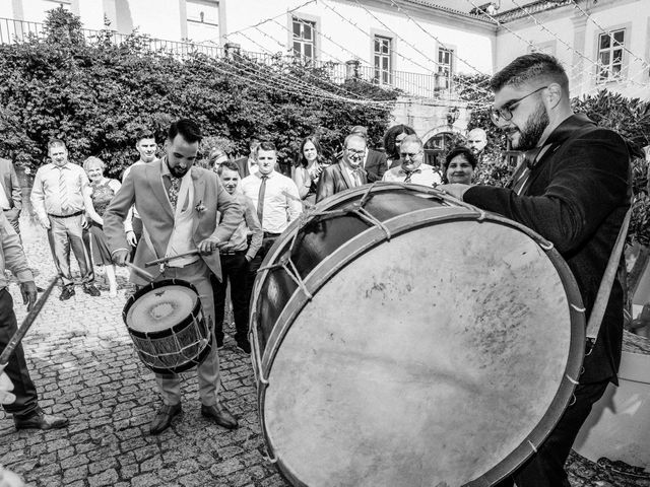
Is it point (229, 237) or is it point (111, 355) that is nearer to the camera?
point (229, 237)

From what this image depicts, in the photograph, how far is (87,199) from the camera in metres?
7.12

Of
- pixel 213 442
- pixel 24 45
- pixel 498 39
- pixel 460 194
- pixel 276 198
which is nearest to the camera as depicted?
pixel 460 194

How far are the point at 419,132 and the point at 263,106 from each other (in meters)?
7.06

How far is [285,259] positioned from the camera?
168 centimetres

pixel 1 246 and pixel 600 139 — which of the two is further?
pixel 1 246

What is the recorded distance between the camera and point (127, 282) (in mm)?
7891

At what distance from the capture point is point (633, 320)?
355 centimetres

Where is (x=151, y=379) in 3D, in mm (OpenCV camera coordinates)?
(-1523, 1202, 4305)

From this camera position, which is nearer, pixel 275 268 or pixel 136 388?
pixel 275 268

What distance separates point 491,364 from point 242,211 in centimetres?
256

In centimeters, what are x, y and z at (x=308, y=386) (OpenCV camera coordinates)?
(-5, 46, 157)

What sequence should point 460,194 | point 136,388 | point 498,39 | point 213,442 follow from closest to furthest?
1. point 460,194
2. point 213,442
3. point 136,388
4. point 498,39

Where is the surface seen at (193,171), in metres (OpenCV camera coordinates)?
(-0.99, -0.54, 3.69)

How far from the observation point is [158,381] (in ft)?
11.9

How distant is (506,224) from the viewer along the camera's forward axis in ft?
5.22

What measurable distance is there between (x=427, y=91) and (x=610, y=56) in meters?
8.45

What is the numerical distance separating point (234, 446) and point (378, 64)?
2206cm

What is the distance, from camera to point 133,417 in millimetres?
3684

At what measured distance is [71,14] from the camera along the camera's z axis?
12.7 meters

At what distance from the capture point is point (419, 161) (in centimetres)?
537

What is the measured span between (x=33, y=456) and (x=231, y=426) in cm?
128

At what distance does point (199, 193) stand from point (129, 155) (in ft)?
33.9
